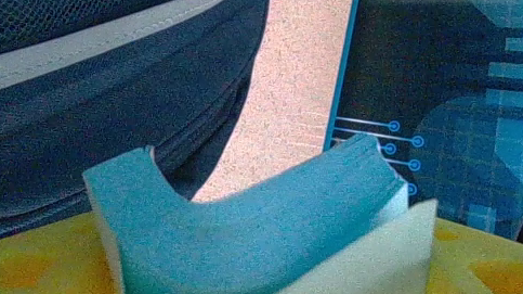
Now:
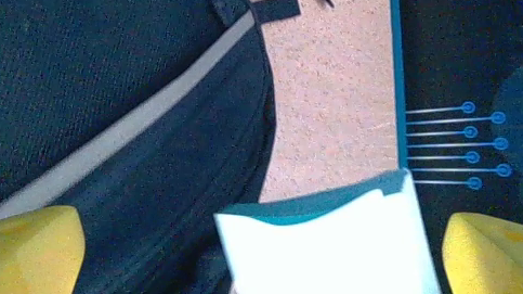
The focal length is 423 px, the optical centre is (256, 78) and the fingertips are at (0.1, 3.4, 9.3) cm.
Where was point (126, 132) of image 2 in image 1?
[145, 27]
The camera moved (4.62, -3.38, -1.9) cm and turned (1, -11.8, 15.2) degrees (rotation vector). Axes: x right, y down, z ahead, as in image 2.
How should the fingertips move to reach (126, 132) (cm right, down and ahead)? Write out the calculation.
In image 1: (145, 27)
Lens distortion: small
With the camera's turn undone = (145, 27) rotated by (-1, 11.8, -15.2) degrees = (226, 55)
Disparity in x = 226 - 126 = 100 px
Pixels from centre = 226 - 256 = -30 px
Depth = (focal length * move right - pixels from centre * move ahead) / disparity = (423 * 4.62 - (-30) * (-1.9)) / 100 = (1954.26 - 57) / 100 = 1897.26 / 100 = 19.0 cm
Right of the camera = (x - centre x) * depth / focal length = (126 - 256) * 19.0 / 423 = -5.8 cm
Down from the camera = (y - centre y) * depth / focal length = (132 - 78) * 19.0 / 423 = 2.4 cm
From the fingertips = (right, down, depth) - fingertips = (-5.8, 2.4, 19.0) - (0.1, 3.4, 9.3) = (-5.9, -1.0, 9.7) cm
If I closed now, would that point be between the fingertips? no
